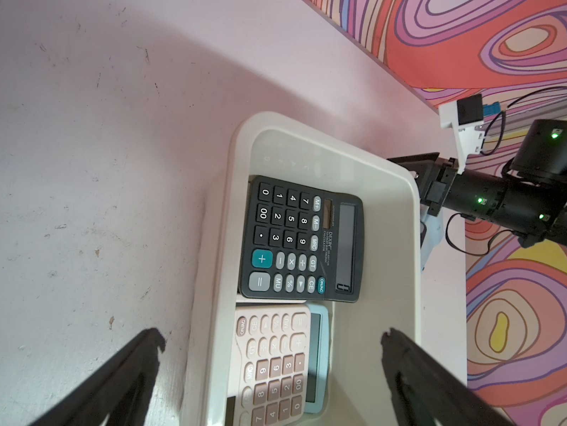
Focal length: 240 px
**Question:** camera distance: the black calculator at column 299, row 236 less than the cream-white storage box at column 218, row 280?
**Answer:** no

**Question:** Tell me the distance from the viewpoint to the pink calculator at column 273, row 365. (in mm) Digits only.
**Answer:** 261

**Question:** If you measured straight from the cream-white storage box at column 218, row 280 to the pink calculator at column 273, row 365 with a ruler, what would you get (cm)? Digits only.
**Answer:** 17.6

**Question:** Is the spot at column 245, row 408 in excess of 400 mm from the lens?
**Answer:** no

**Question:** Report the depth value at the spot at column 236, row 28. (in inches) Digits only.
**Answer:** 12.3

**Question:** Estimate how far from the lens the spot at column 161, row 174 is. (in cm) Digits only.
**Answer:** 24.8

